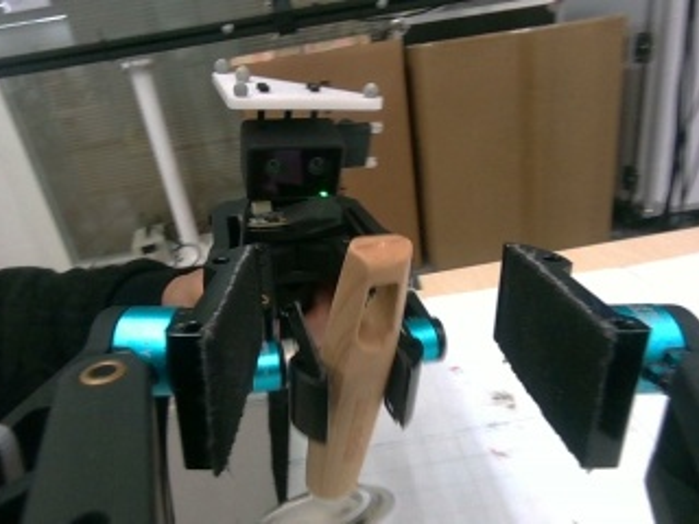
Let me check the distance from the spot at (606, 343) to the wooden handle near (357, 361). I need it in mm. Leave out the unit.
67
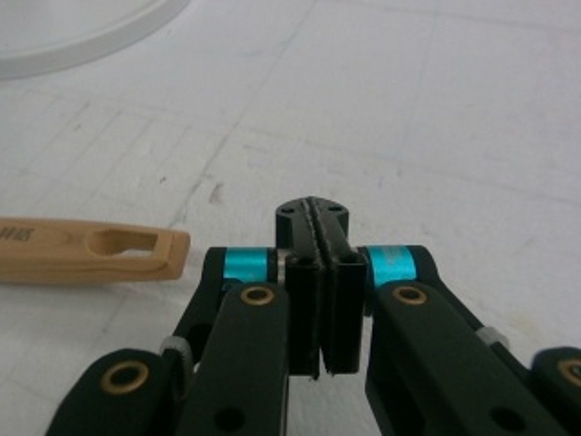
Let me check the distance from the spot at (561, 128) to the handle near (37, 247). I need it in mm. Leave out the unit.
211
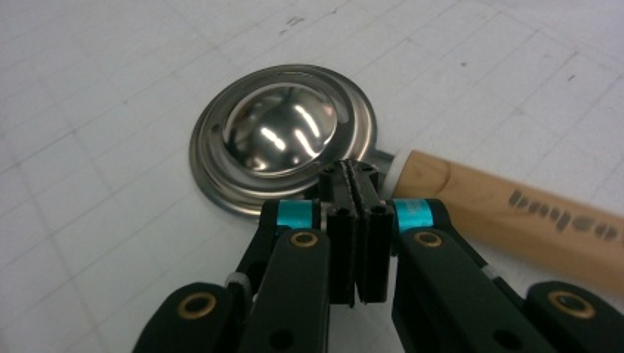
Let me check the distance from the white gridded mat near (109, 88) to the spot at (106, 199). I need it in mm. Leave out the unit.
57
